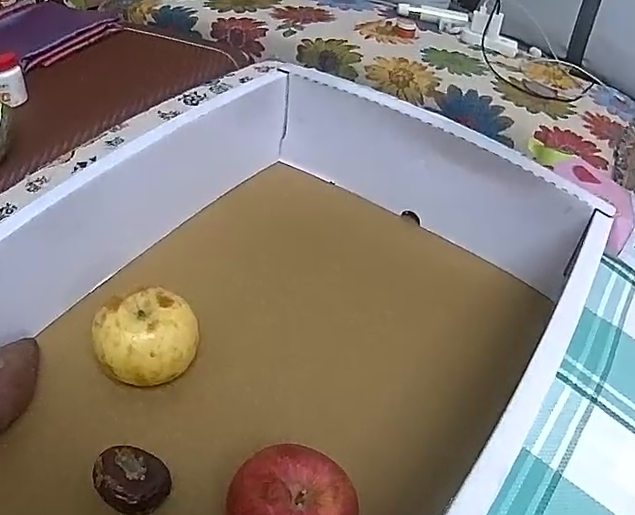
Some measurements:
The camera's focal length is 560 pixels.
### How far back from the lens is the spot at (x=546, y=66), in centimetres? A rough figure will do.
114 centimetres

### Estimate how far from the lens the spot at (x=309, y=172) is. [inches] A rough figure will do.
21 inches

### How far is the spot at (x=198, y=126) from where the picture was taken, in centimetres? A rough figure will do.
43 centimetres

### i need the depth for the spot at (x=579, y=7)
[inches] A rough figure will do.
43 inches

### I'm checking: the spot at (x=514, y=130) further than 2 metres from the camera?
no

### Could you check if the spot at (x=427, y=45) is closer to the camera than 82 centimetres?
no

